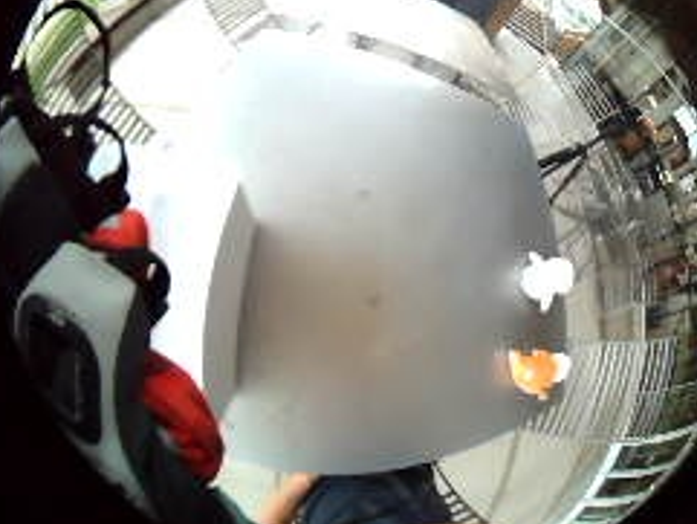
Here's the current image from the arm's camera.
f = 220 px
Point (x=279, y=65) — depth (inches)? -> approximately 17.8 inches
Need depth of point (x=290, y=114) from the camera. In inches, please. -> approximately 17.2 inches
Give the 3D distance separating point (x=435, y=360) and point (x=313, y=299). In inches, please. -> approximately 10.5 inches
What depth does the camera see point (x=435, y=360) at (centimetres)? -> approximately 40.4 centimetres
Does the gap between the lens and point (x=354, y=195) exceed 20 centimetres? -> yes
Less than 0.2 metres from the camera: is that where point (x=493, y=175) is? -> no
